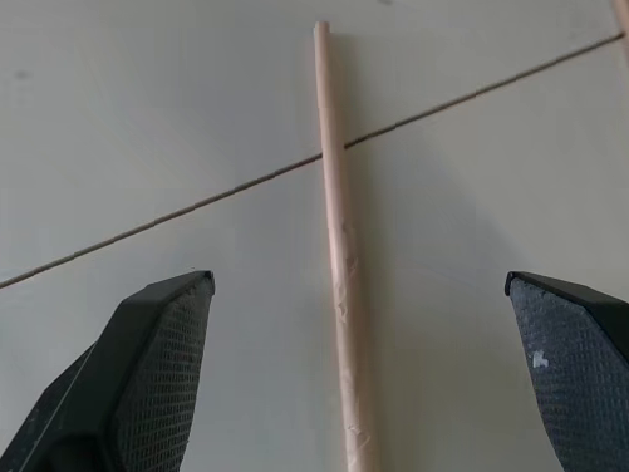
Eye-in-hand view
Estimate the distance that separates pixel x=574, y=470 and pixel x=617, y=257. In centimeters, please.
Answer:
7 centimeters
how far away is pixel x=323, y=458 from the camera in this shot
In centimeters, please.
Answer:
11 centimeters
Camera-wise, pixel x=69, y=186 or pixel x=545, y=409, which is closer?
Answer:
pixel x=545, y=409
